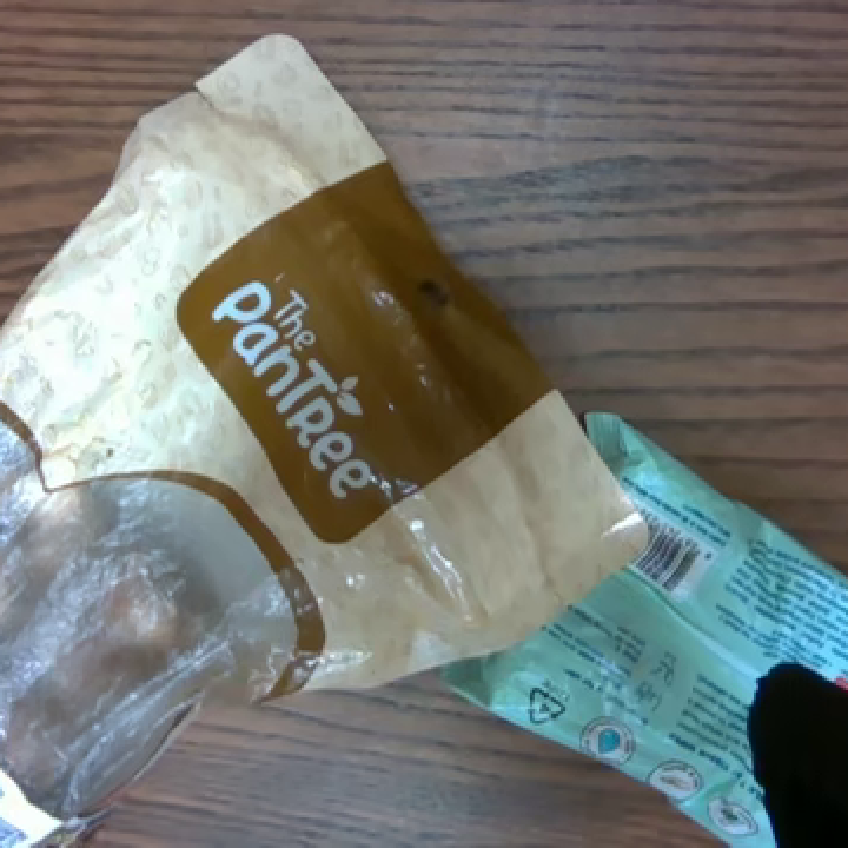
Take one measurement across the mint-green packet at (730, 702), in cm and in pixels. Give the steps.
Real size ≈ 7.0 cm
Edge pixels: (674, 803), (814, 555)
Size in pixels = √((814 - 674)² + (803 - 555)²) = 285 px
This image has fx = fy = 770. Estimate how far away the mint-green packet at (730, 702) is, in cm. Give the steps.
Depth = focal length × real size / size in pixels = 770 × 7.0 / 285 = 18.9 cm
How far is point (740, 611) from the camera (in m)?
0.180
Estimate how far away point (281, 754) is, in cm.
22.2
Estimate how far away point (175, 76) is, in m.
0.195
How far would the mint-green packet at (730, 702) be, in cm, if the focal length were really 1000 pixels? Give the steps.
Depth = focal length × real size / size in pixels = 1000 × 7.0 / 285 = 24.6 cm
